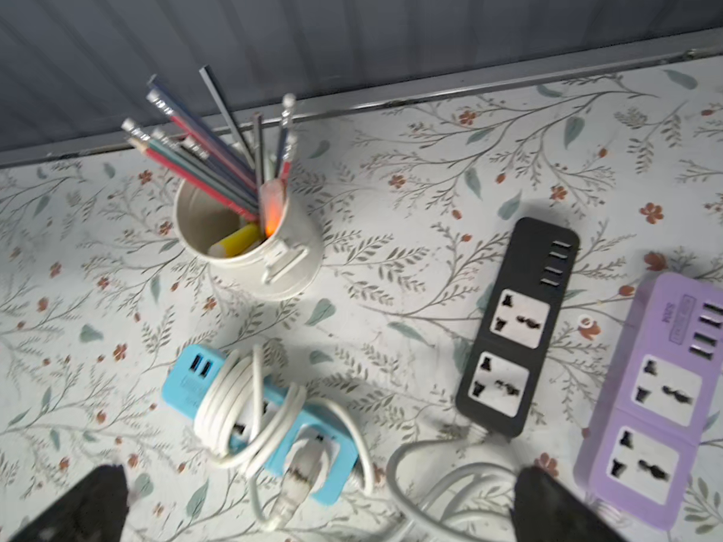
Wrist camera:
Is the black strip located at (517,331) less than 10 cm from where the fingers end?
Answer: No.
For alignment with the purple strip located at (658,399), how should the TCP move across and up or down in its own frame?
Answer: Right: 22.2 cm / down: 10.7 cm.
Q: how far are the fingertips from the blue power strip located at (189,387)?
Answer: 24.7 cm.
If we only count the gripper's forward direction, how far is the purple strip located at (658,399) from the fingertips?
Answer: 13.9 cm.
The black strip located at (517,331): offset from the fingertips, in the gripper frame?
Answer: Right: 14.4 cm / down: 9.0 cm / forward: 18.6 cm.
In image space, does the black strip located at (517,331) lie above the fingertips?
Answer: Yes.
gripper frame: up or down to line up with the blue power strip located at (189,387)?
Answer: Down.
